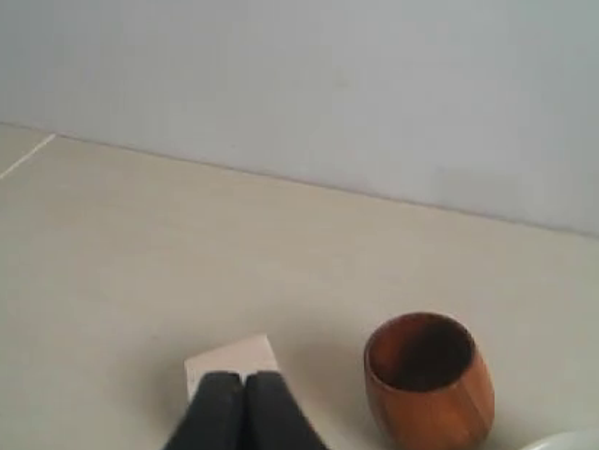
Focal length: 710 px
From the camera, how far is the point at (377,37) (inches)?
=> Around 22.7 inches.
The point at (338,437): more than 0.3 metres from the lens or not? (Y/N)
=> Y
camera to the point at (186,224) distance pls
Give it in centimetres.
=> Maybe 75.0 centimetres.
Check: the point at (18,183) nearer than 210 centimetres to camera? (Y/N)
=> Y
